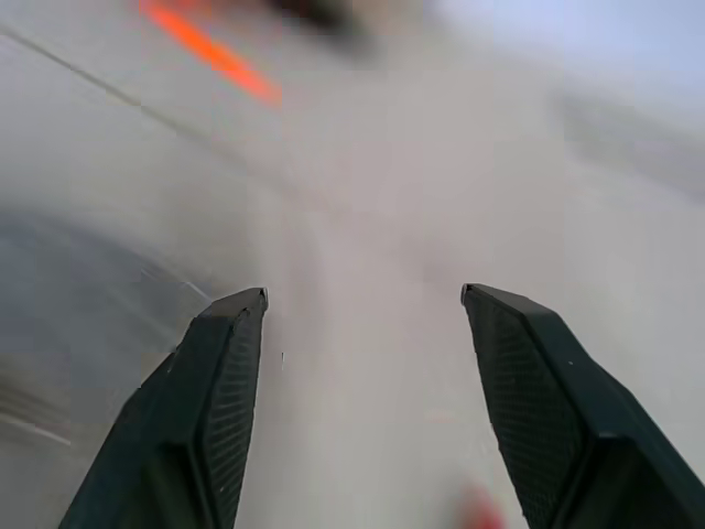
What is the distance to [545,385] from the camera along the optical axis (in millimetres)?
65

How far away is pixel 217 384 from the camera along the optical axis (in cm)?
6.4

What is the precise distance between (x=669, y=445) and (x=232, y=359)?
64 millimetres

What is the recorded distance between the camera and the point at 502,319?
81 mm

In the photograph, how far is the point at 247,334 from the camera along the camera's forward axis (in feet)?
0.267

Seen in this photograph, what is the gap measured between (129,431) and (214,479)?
1.4cm

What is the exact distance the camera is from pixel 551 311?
7.5 centimetres

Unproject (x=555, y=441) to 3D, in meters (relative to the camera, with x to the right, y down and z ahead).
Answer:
(0.030, 0.026, 0.063)

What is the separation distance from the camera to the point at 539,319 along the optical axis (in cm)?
7.3

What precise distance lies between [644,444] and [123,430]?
0.069 metres

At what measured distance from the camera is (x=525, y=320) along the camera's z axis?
0.074 meters

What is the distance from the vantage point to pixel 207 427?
6.0cm

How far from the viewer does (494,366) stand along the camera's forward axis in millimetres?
86

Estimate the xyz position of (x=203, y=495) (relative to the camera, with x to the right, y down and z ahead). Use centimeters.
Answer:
(-2.0, 3.2, 6.1)

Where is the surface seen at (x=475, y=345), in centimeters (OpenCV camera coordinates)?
(2.9, 1.8, 9.9)
